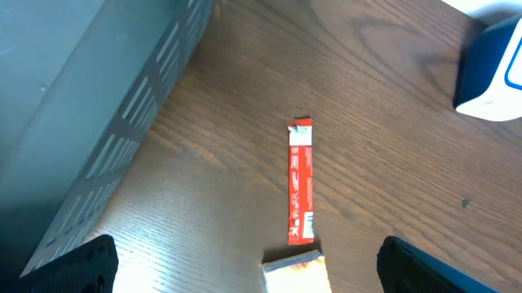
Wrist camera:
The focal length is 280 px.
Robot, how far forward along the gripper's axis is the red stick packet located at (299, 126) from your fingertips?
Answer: ~266mm
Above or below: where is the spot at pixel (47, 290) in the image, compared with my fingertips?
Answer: Below
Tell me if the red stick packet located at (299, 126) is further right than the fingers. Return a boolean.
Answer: True
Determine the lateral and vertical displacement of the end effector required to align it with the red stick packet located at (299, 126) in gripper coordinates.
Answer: Right by 70mm, down by 58mm
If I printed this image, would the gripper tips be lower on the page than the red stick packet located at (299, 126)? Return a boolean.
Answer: True
